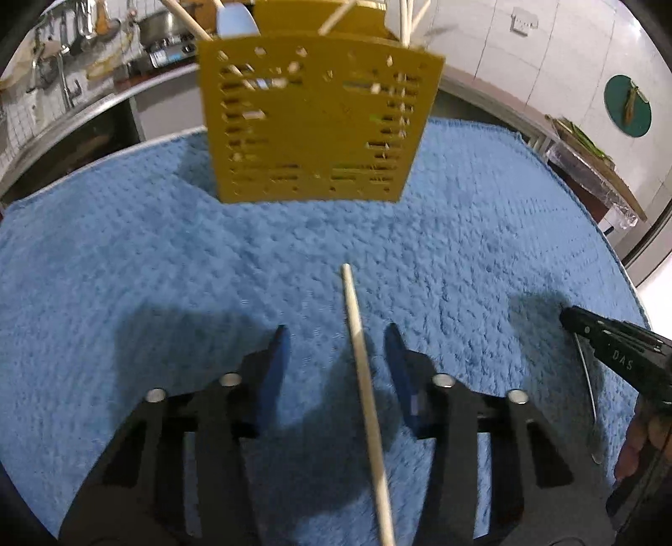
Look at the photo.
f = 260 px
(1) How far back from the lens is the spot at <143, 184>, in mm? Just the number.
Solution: 195
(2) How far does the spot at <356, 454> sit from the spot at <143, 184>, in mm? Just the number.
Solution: 282
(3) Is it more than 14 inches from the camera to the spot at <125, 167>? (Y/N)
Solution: N
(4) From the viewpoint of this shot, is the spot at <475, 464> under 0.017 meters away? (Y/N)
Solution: N
